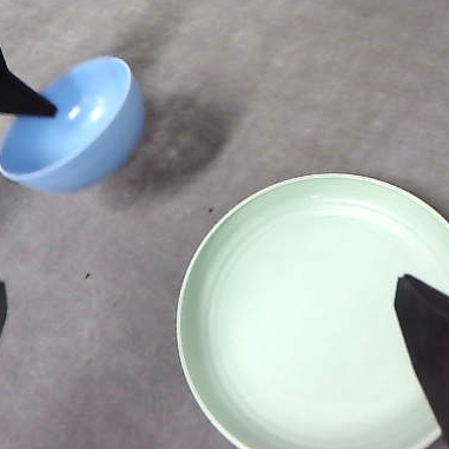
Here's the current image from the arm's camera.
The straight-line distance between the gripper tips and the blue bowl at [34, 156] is 39.9 centimetres.
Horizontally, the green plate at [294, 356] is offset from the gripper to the right.
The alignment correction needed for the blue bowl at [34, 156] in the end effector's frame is 15.3 centimetres left and 9.7 centimetres down.
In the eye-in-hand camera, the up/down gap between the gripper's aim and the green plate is 17.5 centimetres down.
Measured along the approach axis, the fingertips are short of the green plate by 18.1 centimetres.
